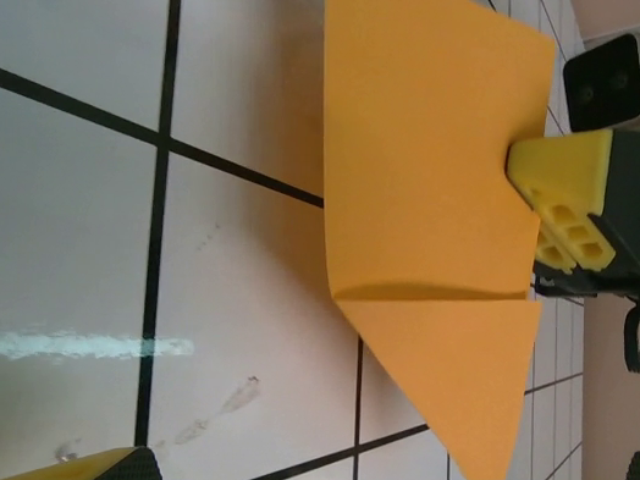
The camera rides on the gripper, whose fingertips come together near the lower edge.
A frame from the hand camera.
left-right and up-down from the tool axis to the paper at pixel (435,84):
Right 15 millimetres and up 64 millimetres.
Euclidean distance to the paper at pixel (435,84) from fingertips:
128 millimetres.
